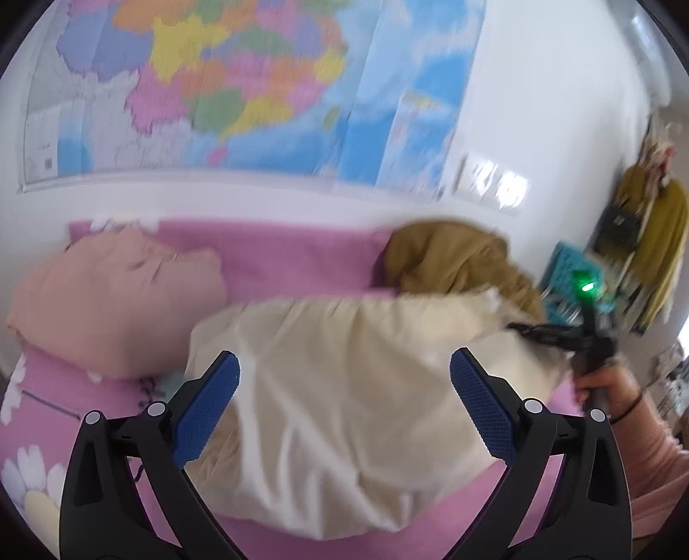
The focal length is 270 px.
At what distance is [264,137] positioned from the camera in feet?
1.15

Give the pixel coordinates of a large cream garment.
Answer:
(344, 400)

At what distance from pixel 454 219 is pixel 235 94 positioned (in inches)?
18.60

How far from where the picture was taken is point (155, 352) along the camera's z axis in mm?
206

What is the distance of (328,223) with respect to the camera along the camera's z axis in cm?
47.2

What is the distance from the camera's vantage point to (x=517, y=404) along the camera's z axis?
0.06 meters

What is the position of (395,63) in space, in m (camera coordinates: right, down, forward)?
(0.079, -0.336, 0.308)

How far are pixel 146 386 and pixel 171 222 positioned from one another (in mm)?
289

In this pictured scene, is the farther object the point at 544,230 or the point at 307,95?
the point at 544,230

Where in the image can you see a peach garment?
(112, 297)

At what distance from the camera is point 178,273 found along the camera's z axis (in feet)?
0.99

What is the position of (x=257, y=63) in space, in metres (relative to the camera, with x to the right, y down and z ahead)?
(-0.124, -0.305, 0.267)

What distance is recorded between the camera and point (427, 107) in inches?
14.63

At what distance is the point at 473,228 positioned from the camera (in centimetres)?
50.3

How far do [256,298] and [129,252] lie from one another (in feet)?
0.74

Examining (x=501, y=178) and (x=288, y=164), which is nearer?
(x=288, y=164)

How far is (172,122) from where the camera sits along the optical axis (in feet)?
0.94

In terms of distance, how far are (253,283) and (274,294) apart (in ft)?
0.13

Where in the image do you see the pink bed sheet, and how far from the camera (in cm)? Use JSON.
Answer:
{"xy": [293, 254], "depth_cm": 46.6}

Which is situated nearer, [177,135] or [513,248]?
[177,135]
